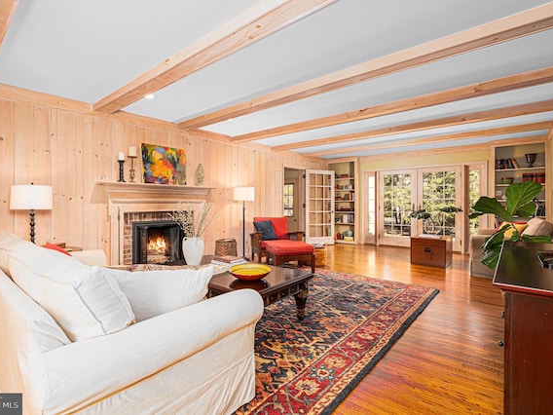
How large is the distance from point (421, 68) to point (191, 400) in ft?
10.3

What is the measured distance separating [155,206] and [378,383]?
3.62 metres

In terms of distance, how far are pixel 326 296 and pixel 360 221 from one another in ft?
16.1

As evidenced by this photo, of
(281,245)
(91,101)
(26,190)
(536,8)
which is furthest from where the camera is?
(281,245)

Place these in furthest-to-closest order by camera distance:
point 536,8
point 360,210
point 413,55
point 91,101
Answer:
1. point 360,210
2. point 91,101
3. point 413,55
4. point 536,8

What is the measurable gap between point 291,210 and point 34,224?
5.72m

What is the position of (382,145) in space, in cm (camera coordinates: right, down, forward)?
(218, -128, 647)

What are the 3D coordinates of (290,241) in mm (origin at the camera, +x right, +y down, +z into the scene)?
(233, 563, 5178)

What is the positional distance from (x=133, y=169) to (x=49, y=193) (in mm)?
1261

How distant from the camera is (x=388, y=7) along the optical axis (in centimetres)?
191

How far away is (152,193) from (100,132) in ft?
3.36

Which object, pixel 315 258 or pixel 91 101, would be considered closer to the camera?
pixel 91 101

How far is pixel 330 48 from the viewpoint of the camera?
245 cm

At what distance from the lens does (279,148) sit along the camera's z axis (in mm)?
6557

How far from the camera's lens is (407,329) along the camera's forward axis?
9.01 feet

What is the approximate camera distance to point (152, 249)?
4467mm

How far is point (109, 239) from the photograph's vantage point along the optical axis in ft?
13.0

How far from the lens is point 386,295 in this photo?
12.0 feet

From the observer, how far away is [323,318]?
296 cm

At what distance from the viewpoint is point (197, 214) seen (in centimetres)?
496

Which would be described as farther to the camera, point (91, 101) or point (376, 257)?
point (376, 257)

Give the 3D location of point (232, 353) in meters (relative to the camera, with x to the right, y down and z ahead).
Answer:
(-0.22, 0.73, 1.53)

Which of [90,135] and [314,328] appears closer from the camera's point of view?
[314,328]
